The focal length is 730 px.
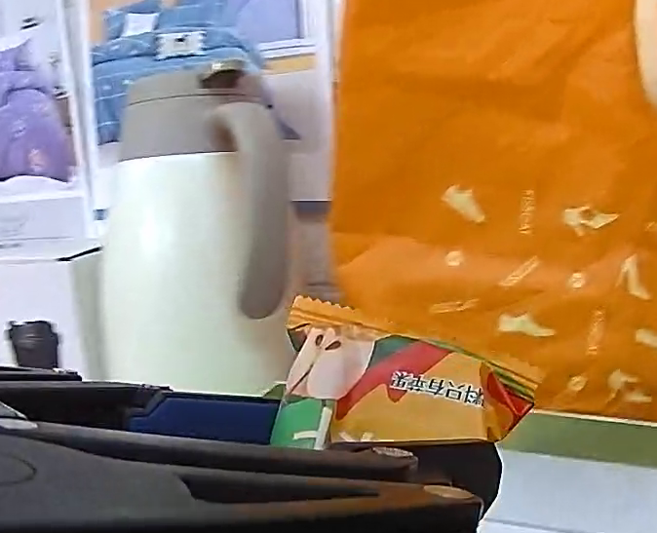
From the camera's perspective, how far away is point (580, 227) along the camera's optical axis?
35.9 centimetres

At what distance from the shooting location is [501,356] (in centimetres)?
37.5

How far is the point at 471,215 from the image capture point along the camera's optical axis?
1.224ft

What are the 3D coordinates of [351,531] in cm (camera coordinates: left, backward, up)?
(-0.2, -7.5, -2.9)

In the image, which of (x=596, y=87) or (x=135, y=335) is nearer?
(x=596, y=87)

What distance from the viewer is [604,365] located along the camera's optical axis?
0.361 metres

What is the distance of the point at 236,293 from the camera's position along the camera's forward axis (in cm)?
37.4

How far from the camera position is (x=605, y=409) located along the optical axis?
362 mm

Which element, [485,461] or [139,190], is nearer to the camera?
[485,461]

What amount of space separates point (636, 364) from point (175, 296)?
256 millimetres

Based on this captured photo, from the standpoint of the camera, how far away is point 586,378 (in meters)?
0.364

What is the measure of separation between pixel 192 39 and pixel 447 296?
270mm

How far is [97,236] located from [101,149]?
70 millimetres

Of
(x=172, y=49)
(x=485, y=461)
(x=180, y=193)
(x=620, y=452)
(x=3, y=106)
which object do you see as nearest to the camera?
(x=485, y=461)

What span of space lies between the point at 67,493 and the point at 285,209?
308 millimetres

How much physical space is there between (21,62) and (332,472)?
1.879 ft

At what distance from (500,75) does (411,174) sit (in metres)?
0.069

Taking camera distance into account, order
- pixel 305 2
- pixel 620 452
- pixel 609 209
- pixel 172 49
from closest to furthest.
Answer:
1. pixel 620 452
2. pixel 609 209
3. pixel 305 2
4. pixel 172 49

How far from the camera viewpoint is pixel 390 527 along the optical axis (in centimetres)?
7.9

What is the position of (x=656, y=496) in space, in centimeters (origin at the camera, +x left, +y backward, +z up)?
(-16.1, -31.7, -10.9)

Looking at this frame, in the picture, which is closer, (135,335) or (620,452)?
(620,452)

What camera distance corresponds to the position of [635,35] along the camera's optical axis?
326mm

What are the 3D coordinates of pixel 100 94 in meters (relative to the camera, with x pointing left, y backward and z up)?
(0.176, -0.539, 0.138)
